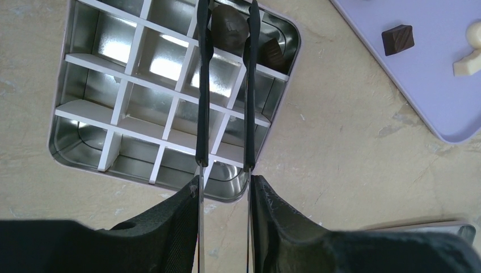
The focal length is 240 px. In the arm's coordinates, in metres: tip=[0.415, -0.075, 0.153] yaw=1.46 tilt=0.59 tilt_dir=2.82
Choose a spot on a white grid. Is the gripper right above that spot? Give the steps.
White grid: pixel (79, 110)
Spot straight below the gripper: (222, 143)
Gap right in the picture ~ -0.125 m
Gap up in the picture ~ 0.030 m
Picture right, in the arm's axes = (cos(yaw), sin(yaw)) = (cos(1.46), sin(1.46)) = (0.111, 0.994)
Picture up, in the arm's axes = (-sin(yaw), cos(yaw)) = (-0.994, 0.111)
Move = gap right * picture right + gap up * picture up = -0.125 * (0.111, 0.994) + 0.030 * (-0.994, 0.111) = (-0.044, -0.121) m
Goal = tip + move = (0.415, -0.075) + (-0.044, -0.121) = (0.371, -0.196) m
Length of the move = sqrt((-0.044)**2 + (-0.121)**2) = 0.129 m
Lined up (within 0.02 m)? 0.129 >= 0.02, so no
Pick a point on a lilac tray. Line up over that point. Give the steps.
Lilac tray: pixel (443, 95)
Spot straight below the gripper: (222, 143)
Gap right in the picture ~ 0.279 m
Gap up in the picture ~ 0.041 m
Picture right, in the arm's axes = (cos(yaw), sin(yaw)) = (cos(1.46), sin(1.46)) = (0.111, 0.994)
Picture up, in the arm's axes = (-sin(yaw), cos(yaw)) = (-0.994, 0.111)
Move = gap right * picture right + gap up * picture up = 0.279 * (0.111, 0.994) + 0.041 * (-0.994, 0.111) = (-0.010, 0.282) m
Goal = tip + move = (0.415, -0.075) + (-0.010, 0.282) = (0.405, 0.207) m
Length of the move = sqrt((-0.010)**2 + 0.282**2) = 0.282 m
Lined up to begin with (within 0.02 m)? 0.282 >= 0.02, so no
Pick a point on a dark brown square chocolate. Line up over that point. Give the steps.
Dark brown square chocolate: pixel (398, 39)
Spot straight below the gripper: (222, 143)
Gap right in the picture ~ 0.191 m
Gap up in the picture ~ 0.102 m
Picture right, in the arm's axes = (cos(yaw), sin(yaw)) = (cos(1.46), sin(1.46)) = (0.111, 0.994)
Picture up, in the arm's axes = (-sin(yaw), cos(yaw)) = (-0.994, 0.111)
Move = gap right * picture right + gap up * picture up = 0.191 * (0.111, 0.994) + 0.102 * (-0.994, 0.111) = (-0.080, 0.201) m
Goal = tip + move = (0.415, -0.075) + (-0.080, 0.201) = (0.335, 0.126) m
Length of the move = sqrt((-0.080)**2 + 0.201**2) = 0.216 m
Lined up to begin with (within 0.02 m)? 0.216 >= 0.02, so no
